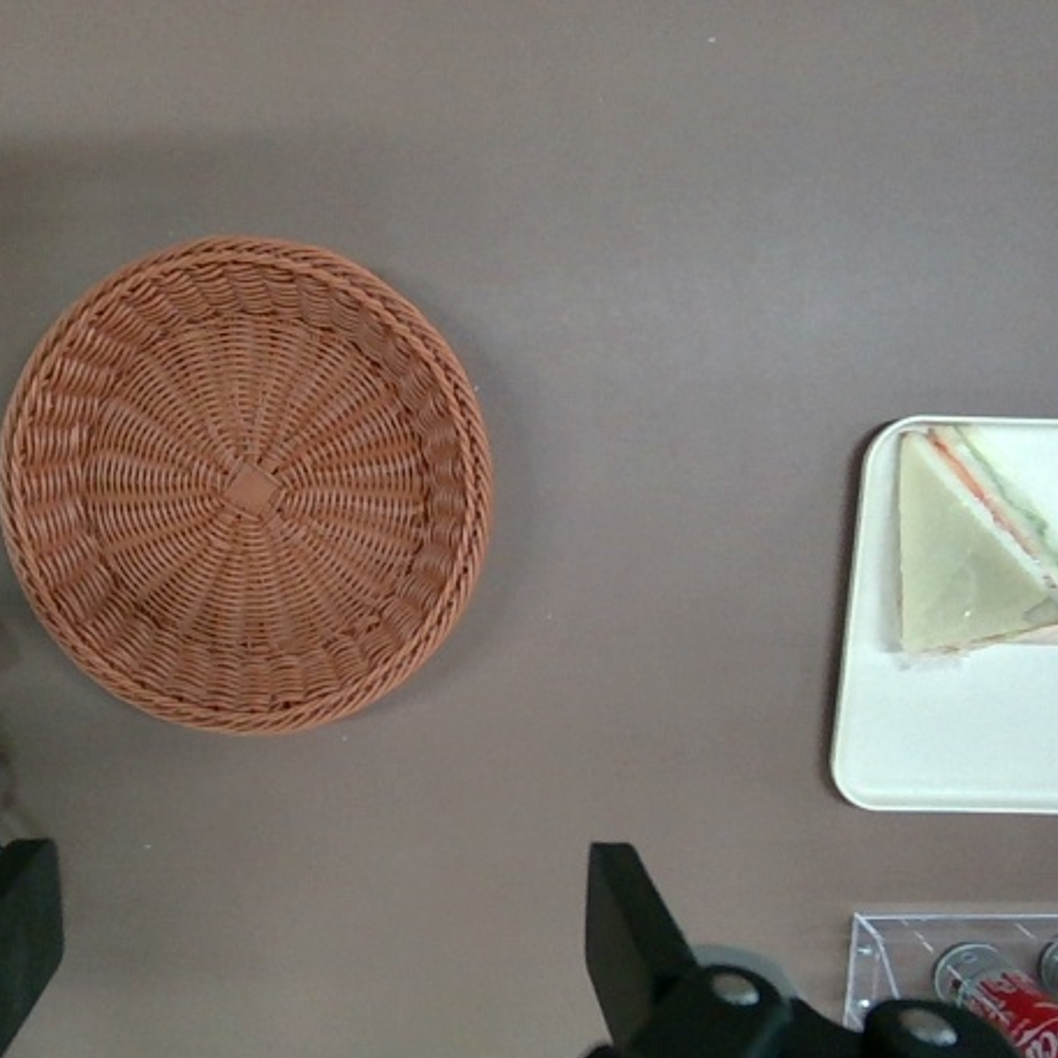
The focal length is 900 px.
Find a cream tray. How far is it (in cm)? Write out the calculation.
Location: (994, 751)
Edges: (979, 811), (988, 419)
Span in pixels = √((988 − 979)² + (811 − 419)²) = 392 px
True span ≈ 26.6 cm
Distance = focal length × true span / span in pixels = 900 × 26.6 / 392 = 61.1 cm
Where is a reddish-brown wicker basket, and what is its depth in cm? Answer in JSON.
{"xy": [246, 480], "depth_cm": 56.9}
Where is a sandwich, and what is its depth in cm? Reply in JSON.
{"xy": [985, 547], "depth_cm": 57.7}
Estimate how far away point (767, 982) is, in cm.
10.5
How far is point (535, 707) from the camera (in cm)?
60.6
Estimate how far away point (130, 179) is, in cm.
55.3
